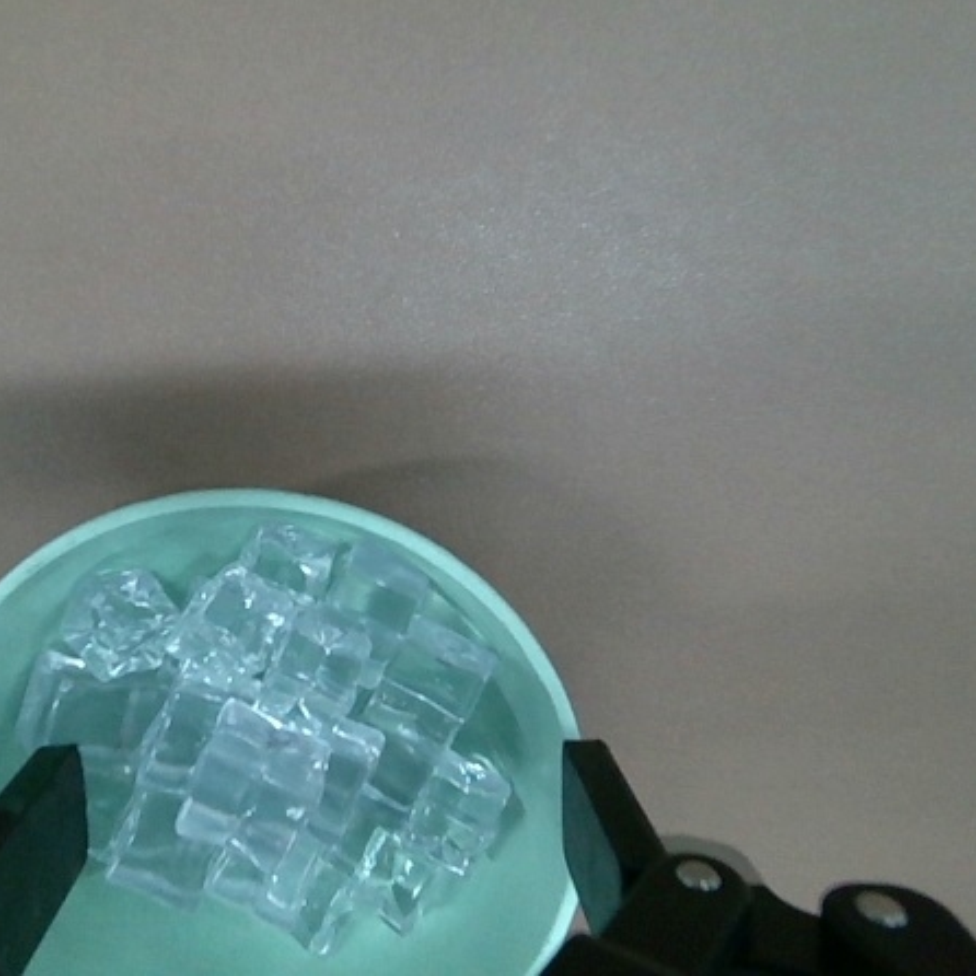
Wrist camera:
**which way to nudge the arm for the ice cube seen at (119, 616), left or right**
left

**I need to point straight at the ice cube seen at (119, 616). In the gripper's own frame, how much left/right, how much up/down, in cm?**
left: 4.5 cm / up: 2.2 cm

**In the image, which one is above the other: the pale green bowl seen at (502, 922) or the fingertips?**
the fingertips

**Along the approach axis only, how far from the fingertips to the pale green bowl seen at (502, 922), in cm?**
1.2 cm

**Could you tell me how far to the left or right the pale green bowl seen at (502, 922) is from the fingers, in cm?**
right: 3.7 cm

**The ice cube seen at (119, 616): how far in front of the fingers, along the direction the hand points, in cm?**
2.2 cm

